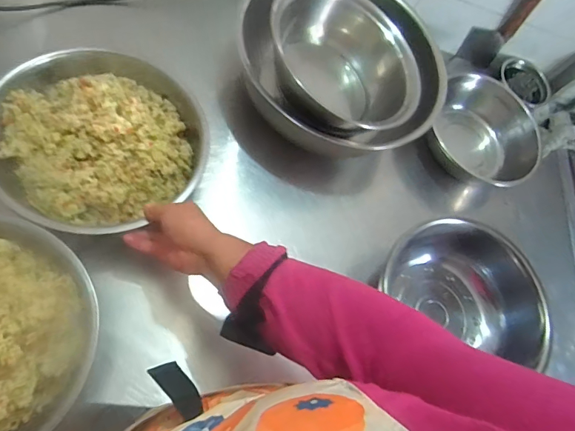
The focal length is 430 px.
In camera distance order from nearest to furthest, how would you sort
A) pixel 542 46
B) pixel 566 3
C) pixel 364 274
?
pixel 364 274 → pixel 566 3 → pixel 542 46

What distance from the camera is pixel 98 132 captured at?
588mm

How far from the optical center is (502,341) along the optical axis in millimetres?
642

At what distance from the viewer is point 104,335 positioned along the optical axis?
23.74 inches

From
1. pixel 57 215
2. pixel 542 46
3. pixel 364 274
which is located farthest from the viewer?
pixel 542 46

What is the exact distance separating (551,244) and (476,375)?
2.240 feet

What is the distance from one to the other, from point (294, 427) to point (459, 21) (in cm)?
90.6

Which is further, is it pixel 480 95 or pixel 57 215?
pixel 480 95

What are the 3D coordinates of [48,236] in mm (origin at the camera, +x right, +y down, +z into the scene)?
(-289, 26, 526)

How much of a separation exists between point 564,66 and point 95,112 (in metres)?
0.97

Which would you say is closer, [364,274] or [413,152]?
[364,274]

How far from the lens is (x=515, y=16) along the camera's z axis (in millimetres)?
839

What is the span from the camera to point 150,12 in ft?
2.94

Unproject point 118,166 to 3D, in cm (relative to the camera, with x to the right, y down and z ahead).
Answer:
(-23.2, -6.7, 59.8)

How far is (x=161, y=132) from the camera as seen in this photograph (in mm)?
654

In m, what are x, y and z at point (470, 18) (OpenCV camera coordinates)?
(0.380, -0.409, 0.877)

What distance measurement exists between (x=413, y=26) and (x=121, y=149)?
1.726 feet

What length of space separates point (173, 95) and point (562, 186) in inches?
31.50

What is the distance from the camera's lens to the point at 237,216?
75.4 centimetres

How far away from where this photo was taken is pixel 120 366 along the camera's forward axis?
595 mm

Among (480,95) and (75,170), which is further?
(480,95)

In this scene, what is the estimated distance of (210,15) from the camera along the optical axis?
0.88m

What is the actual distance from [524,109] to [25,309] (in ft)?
3.07
